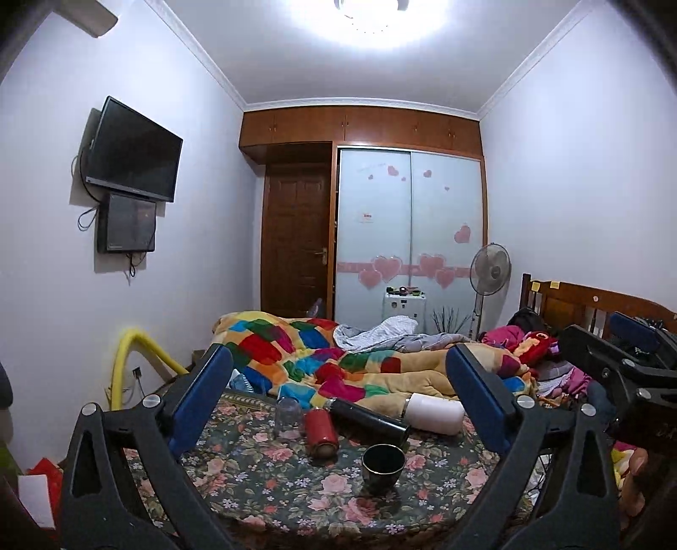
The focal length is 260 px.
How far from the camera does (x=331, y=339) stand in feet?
4.312

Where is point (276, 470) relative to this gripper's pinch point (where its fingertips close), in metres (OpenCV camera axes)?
(-0.120, 0.349, 0.256)

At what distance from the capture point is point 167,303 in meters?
1.457

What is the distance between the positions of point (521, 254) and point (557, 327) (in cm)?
79.8

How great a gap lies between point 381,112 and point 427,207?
109.2cm

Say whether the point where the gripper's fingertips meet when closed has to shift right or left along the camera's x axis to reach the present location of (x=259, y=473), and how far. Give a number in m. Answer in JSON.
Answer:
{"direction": "left", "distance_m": 0.152}

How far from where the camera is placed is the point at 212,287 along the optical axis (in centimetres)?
210.5

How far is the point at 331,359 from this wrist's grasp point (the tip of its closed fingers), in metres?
0.973

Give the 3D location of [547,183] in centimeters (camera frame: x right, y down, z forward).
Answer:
(142.0, -60.3, 126.9)

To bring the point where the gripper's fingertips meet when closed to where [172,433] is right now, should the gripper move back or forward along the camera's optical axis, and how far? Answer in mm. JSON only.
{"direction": "back", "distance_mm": 67}

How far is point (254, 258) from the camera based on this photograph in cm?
307.7

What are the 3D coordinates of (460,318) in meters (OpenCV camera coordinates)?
(1.203, 0.458, 2.356)

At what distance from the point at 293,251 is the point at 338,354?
2111 millimetres

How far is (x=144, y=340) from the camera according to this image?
1.152 meters

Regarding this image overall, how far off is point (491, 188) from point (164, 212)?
278.1 cm

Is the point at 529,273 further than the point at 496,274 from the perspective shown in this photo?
No

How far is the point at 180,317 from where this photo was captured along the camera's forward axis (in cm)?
160.1

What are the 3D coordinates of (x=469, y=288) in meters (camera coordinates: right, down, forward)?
(1.295, 0.160, 2.349)

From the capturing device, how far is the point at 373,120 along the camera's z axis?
2278 mm

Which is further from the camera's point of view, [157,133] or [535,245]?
[535,245]

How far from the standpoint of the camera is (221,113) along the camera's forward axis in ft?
6.174

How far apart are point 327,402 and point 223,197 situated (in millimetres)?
2213

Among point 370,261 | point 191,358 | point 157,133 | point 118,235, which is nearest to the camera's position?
point 118,235

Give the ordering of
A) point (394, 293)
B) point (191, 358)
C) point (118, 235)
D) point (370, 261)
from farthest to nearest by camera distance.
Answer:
point (370, 261) → point (394, 293) → point (191, 358) → point (118, 235)

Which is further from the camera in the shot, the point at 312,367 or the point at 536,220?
the point at 536,220

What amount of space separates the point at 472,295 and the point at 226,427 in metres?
2.443

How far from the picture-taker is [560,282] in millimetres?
1146
